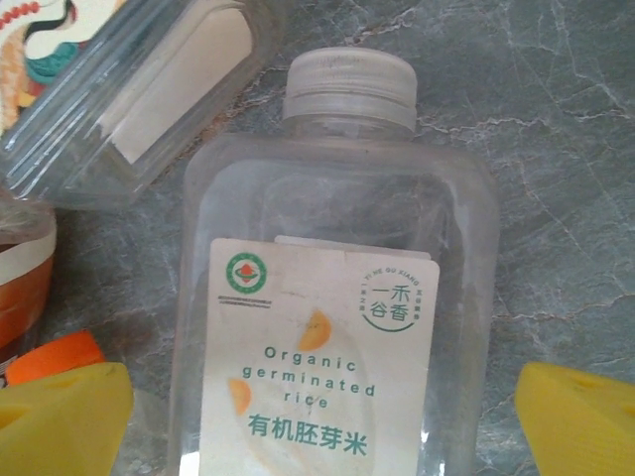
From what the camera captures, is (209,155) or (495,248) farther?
(495,248)

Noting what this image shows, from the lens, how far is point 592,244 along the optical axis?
0.132 meters

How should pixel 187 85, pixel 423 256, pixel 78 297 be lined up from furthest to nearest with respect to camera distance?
pixel 78 297, pixel 187 85, pixel 423 256

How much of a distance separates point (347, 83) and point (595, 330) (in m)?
0.118

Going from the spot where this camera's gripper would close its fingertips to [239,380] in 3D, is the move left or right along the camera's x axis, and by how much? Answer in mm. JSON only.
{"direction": "left", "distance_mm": 23}

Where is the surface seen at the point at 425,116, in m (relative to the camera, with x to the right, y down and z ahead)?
(0.038, -0.043, 0.142)

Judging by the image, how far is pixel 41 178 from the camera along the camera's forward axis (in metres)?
0.116

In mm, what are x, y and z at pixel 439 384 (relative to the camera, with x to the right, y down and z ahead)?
(30, 39, 100)

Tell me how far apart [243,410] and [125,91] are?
0.096 metres

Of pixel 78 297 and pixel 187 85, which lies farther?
pixel 78 297

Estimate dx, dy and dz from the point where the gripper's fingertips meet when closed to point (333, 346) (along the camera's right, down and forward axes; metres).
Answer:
(0.003, -0.006, 0.008)

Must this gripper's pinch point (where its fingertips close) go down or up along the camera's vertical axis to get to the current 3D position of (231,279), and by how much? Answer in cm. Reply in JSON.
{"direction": "up", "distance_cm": 2.3}

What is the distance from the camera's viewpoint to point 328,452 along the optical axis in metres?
0.104

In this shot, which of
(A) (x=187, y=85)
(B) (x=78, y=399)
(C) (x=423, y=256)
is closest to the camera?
(B) (x=78, y=399)

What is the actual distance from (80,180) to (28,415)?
79mm

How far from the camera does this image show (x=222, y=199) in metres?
0.105

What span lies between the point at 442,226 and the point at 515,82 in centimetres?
7.3

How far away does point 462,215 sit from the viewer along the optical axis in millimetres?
98

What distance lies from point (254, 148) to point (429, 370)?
74mm

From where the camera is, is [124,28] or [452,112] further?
[452,112]

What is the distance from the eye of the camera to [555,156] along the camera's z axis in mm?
133

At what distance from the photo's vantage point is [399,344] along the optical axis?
0.098 m

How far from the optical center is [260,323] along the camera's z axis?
0.104m

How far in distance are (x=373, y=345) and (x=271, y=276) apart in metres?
0.032

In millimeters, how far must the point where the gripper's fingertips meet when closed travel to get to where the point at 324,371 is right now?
9

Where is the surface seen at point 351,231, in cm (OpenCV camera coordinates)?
(0.8, -0.1, 9.9)

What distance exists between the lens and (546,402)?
3.26 inches
